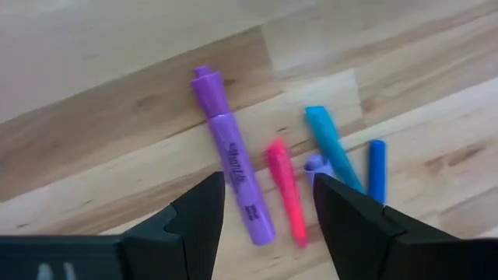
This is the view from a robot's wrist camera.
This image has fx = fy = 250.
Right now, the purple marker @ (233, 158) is 0.051 m from the gripper tips.
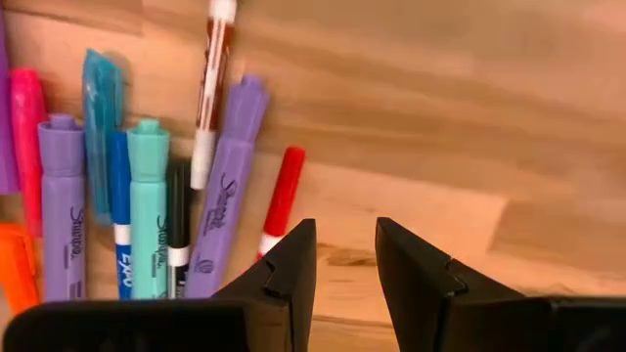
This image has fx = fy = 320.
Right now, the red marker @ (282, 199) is 0.059 m from the gripper tips.
